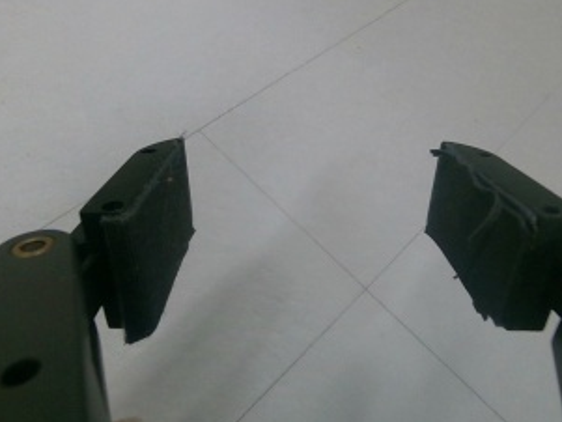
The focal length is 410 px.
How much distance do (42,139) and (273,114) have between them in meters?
0.095

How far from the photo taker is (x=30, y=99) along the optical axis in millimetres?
172

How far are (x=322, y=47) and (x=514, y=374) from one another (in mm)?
162

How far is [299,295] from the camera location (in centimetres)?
14.0

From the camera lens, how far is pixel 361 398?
12.7 cm

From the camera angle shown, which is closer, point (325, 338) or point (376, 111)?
point (325, 338)

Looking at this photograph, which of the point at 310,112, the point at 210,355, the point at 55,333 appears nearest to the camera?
the point at 55,333

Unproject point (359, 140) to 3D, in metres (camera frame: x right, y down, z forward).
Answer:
(0.034, -0.030, 0.174)

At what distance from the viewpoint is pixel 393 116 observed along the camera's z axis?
0.182m

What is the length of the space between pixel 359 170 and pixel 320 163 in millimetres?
16

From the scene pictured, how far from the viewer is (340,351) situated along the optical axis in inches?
5.23

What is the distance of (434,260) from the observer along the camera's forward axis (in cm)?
15.1

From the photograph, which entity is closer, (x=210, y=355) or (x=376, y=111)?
(x=210, y=355)

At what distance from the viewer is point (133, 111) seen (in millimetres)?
174

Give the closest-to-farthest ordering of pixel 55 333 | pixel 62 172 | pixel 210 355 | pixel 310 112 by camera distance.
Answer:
pixel 55 333
pixel 210 355
pixel 62 172
pixel 310 112

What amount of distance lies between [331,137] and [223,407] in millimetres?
112

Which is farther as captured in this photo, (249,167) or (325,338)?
(249,167)

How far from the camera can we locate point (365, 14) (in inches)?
8.54

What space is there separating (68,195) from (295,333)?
0.098 m

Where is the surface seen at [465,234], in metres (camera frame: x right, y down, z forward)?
(0.040, 0.005, 0.086)

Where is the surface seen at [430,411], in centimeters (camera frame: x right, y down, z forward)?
(4.7, 6.3, 12.7)

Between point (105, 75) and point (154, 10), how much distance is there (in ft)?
0.166

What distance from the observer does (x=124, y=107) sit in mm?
174
